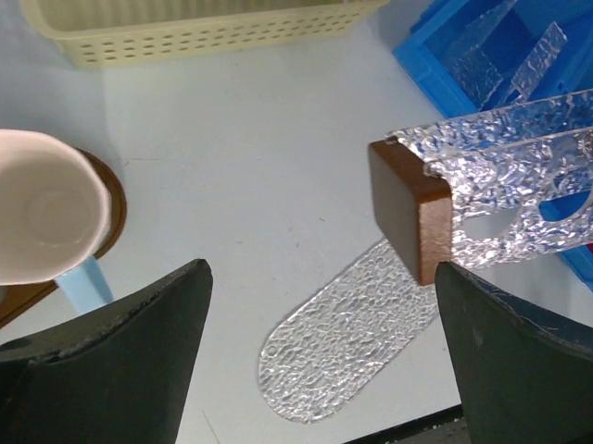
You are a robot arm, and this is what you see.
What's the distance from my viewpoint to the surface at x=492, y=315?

about 0.095 m

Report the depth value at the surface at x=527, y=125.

about 0.248 m

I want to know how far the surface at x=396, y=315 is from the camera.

about 0.451 m

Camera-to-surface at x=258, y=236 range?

about 0.401 m

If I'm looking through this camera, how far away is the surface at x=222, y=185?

about 0.391 m

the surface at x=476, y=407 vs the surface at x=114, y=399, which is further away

the surface at x=476, y=407

